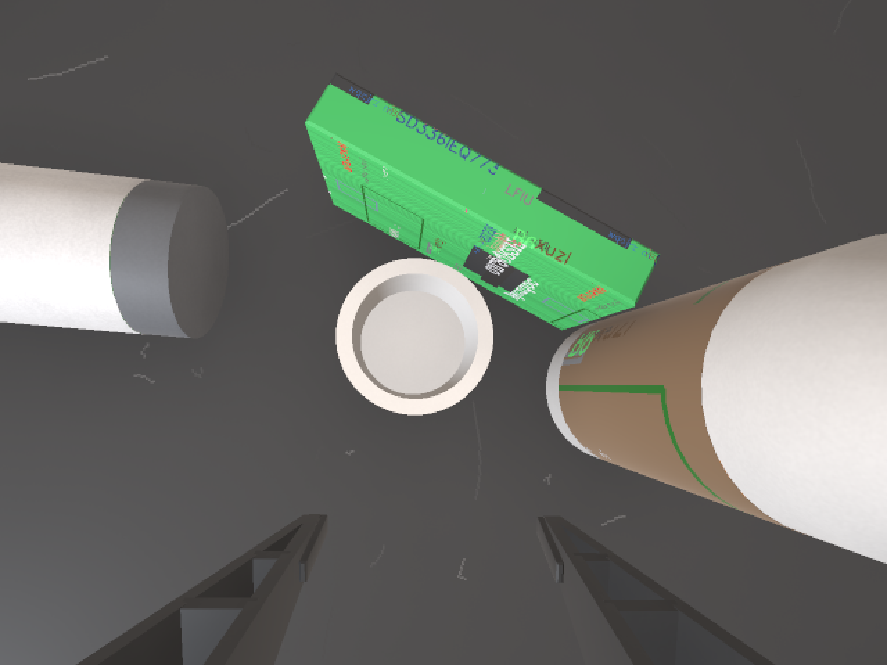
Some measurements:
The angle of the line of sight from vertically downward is 8°.
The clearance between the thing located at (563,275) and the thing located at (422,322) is 0.6 centimetres.
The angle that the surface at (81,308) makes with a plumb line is 37°.
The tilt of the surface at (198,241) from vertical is 0°.
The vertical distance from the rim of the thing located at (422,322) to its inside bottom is 2.6 centimetres.
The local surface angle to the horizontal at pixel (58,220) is 7°.
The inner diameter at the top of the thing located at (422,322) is 4.0 centimetres.
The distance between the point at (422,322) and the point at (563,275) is 6.4 centimetres.
